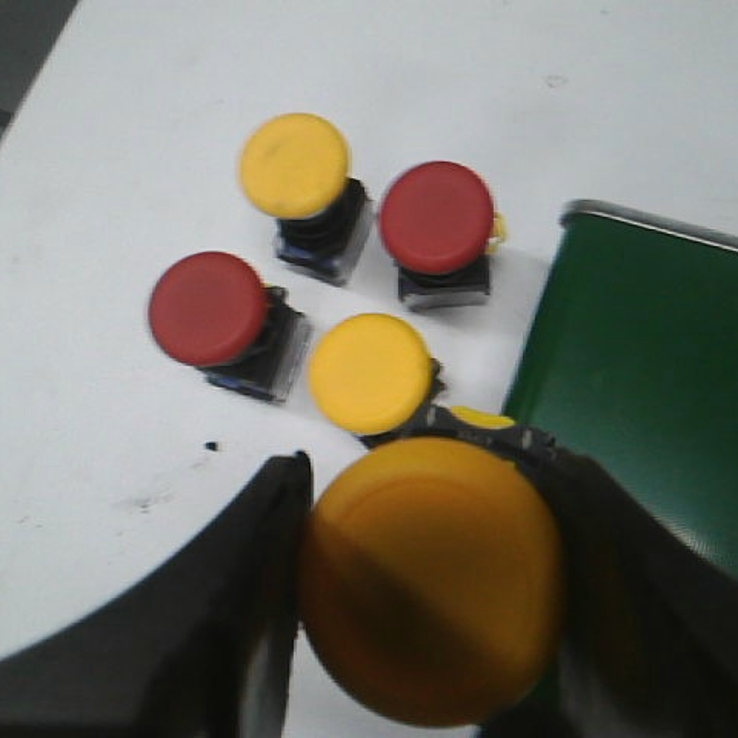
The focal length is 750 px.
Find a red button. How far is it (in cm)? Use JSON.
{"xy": [206, 311], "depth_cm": 24.1}
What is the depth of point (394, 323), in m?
0.236
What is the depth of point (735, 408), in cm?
22.7
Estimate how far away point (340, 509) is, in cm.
10.9
